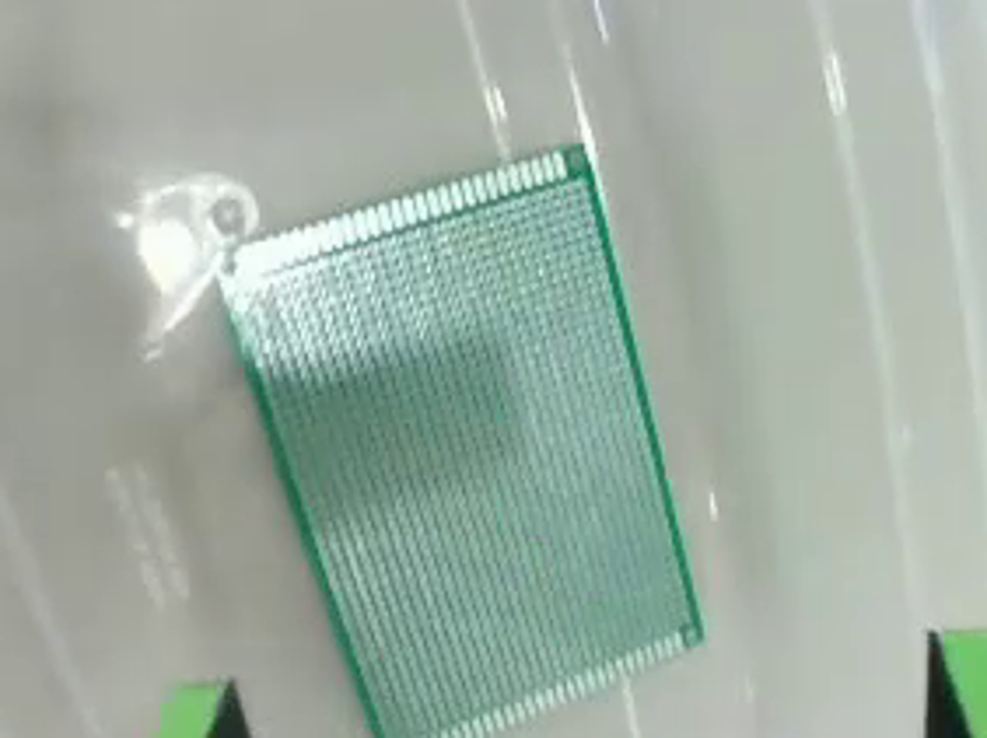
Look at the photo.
The green board has a width of 82 millimetres.
